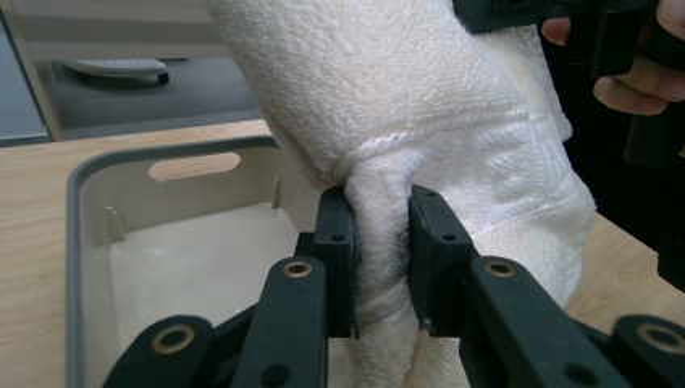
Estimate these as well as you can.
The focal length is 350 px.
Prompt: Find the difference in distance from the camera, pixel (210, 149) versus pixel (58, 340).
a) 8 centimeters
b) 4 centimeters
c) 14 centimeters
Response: a)

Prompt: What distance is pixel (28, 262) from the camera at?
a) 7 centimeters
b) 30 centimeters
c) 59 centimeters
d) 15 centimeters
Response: b)

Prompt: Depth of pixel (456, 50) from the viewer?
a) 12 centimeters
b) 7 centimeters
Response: a)

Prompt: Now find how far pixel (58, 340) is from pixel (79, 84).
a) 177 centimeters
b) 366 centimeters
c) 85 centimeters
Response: a)

